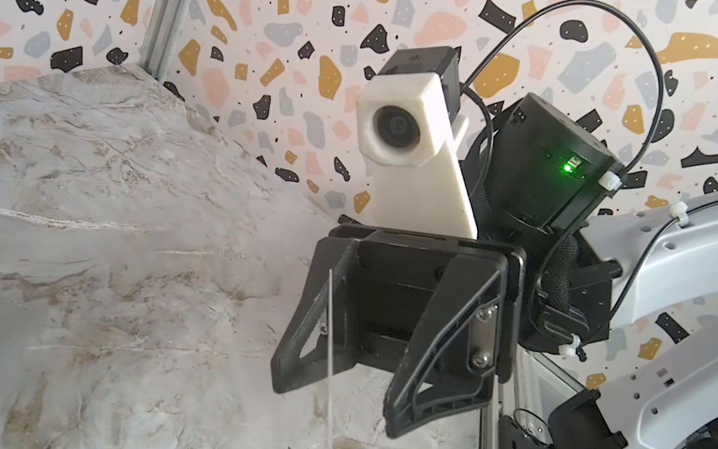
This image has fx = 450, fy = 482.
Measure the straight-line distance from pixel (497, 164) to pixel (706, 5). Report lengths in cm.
55 cm
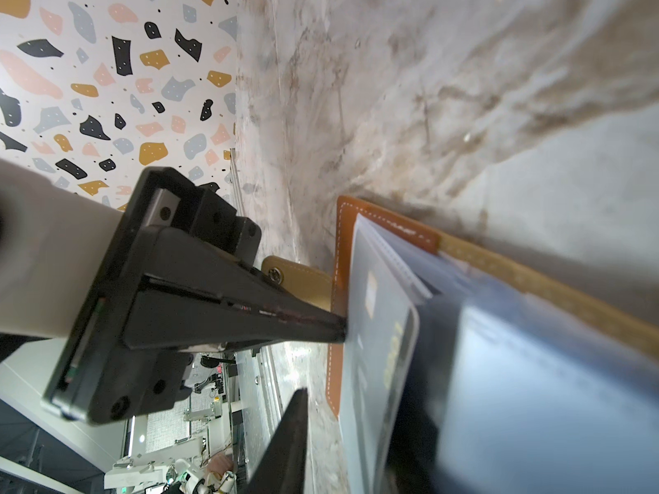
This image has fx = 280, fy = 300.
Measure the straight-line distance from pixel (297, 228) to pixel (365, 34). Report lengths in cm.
12 cm
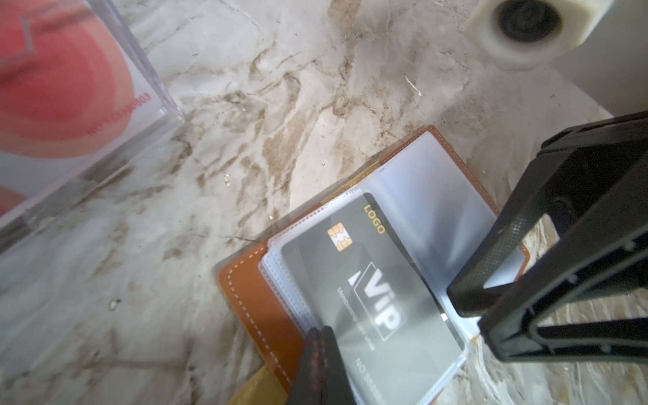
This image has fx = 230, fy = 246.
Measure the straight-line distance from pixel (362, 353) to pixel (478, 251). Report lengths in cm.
7 cm
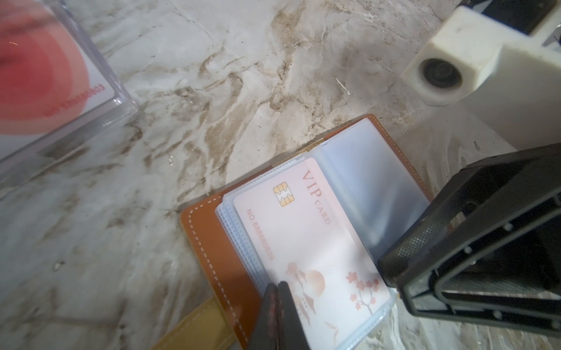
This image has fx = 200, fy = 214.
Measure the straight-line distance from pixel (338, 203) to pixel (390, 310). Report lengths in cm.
7 cm
